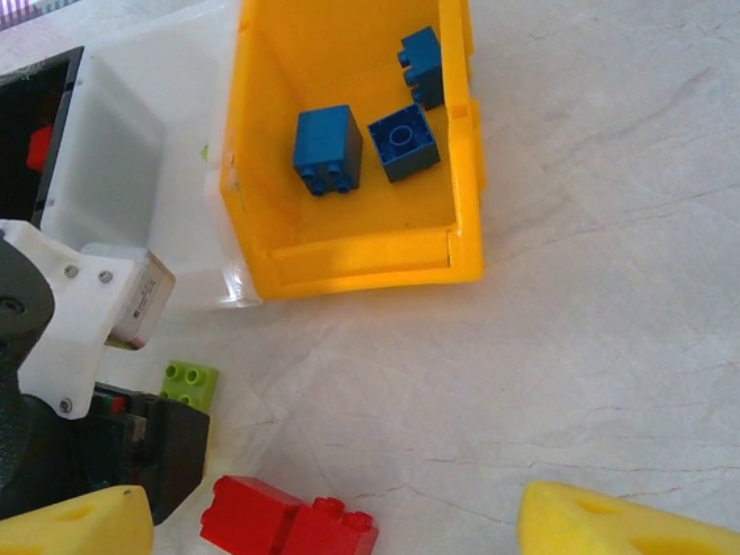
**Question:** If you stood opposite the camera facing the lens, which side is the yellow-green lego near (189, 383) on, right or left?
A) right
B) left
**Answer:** A)

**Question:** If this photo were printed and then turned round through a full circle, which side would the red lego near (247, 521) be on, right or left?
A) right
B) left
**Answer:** B)

